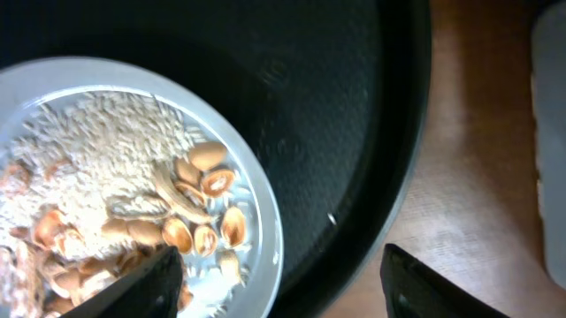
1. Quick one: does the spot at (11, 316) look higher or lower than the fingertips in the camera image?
Lower.
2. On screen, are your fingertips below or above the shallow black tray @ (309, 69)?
Below.
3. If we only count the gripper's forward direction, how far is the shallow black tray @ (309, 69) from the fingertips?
8.8 centimeters.
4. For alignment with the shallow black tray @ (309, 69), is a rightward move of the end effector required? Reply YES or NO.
YES.
